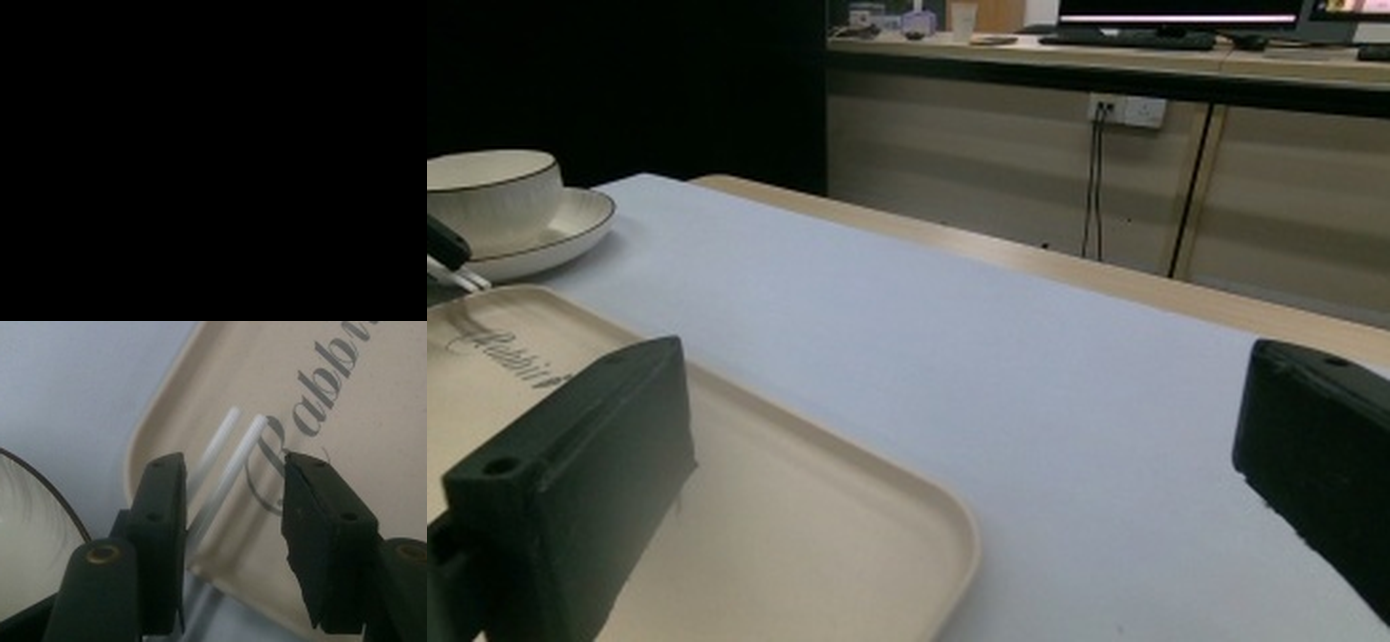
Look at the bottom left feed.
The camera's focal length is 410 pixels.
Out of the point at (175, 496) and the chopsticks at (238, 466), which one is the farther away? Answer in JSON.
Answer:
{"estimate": "chopsticks at (238, 466)"}
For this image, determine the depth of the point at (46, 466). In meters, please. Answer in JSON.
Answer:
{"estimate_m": 0.166}
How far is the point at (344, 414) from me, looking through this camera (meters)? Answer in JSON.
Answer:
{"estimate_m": 0.145}
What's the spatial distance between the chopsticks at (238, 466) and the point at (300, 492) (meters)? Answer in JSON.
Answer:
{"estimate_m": 0.059}
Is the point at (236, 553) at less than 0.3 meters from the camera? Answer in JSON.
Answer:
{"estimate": true}
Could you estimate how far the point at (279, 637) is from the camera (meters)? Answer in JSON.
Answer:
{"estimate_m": 0.134}
